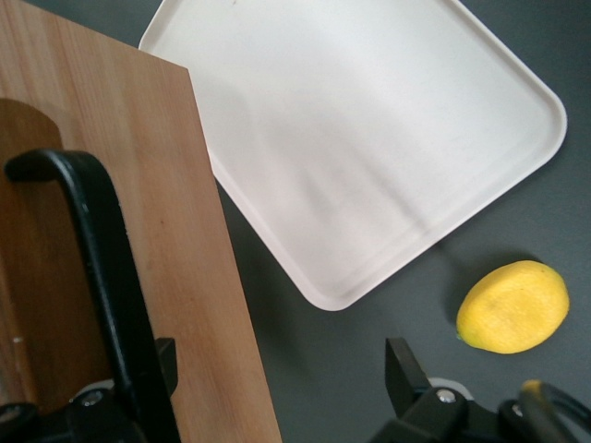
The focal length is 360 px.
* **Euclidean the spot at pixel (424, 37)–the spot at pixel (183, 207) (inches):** 9.5
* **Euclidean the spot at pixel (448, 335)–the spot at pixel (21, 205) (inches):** 12.6
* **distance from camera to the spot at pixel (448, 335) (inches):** 12.5
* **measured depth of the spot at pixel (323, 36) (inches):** 12.9
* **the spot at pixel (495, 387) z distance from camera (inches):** 12.1
